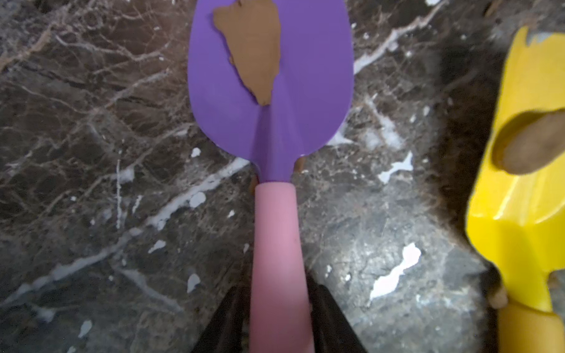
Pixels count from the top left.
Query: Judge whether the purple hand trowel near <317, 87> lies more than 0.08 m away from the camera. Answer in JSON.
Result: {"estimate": true}
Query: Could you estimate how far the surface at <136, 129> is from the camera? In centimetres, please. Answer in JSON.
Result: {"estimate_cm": 9.7}
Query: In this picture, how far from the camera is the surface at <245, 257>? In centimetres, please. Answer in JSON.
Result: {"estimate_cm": 9.7}
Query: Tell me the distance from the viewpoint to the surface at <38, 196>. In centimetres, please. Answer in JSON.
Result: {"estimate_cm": 9.5}
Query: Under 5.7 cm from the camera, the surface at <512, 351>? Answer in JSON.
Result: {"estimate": false}
